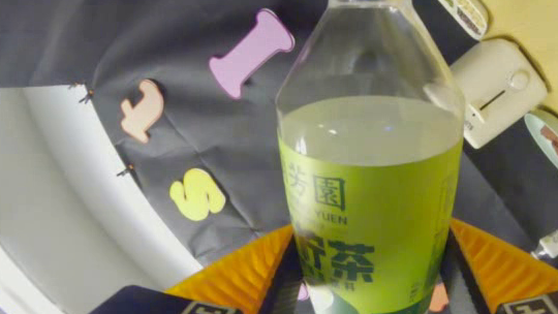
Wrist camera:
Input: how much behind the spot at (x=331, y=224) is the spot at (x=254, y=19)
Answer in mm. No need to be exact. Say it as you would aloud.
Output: seven hundred seventy-two millimetres
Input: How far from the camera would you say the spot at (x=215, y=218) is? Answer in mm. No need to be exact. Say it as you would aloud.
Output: one thousand two hundred twenty-seven millimetres
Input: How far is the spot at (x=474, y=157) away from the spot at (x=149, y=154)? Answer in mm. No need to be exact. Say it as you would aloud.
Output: one thousand one hundred forty-seven millimetres
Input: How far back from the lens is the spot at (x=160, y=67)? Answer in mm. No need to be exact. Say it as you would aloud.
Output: one thousand ninety-three millimetres
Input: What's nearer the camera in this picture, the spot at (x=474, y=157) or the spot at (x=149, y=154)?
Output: the spot at (x=474, y=157)
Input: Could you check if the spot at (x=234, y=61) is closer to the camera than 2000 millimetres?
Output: yes
